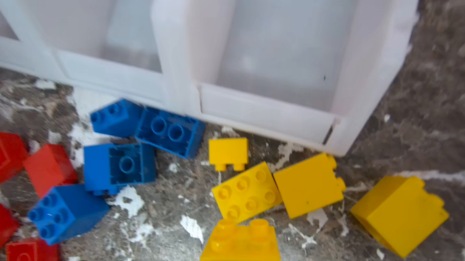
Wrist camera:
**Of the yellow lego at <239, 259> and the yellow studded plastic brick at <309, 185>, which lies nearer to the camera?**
yellow lego

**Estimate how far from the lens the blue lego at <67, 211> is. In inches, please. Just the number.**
6.7

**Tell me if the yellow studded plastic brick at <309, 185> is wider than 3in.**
Nope.

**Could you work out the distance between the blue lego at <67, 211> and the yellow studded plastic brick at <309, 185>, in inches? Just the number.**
7.3

